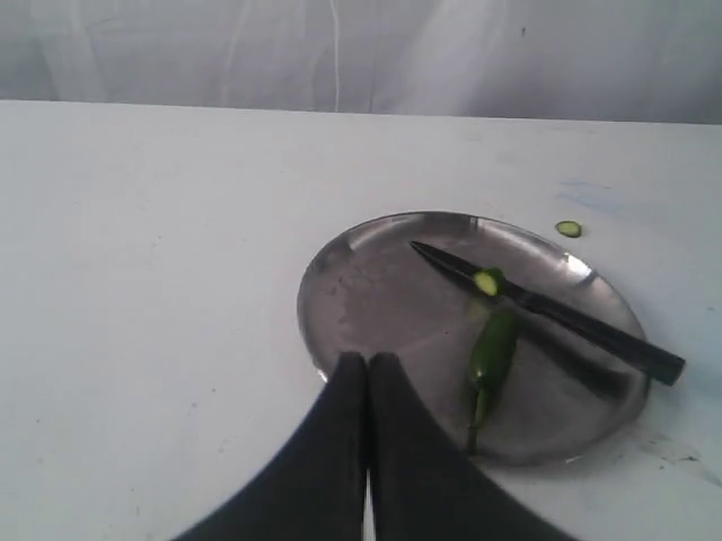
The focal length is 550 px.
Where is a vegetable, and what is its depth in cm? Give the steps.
Position in the image: (494, 348)
Edge pixels: (468, 374), (502, 385)
Apparent span = √((502 − 468)² + (385 − 374)²) = 36 px
Physical span ≈ 2.3 cm
Distance from the camera = focal length × physical span / apparent span = 550 × 2.3 / 36 = 35.1 cm
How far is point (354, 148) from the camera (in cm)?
64.0
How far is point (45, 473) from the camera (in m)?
0.286
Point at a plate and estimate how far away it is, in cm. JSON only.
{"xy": [372, 298], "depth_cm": 42.5}
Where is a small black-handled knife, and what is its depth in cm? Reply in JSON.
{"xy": [658, 363], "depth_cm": 36.1}
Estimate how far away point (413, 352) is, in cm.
38.3
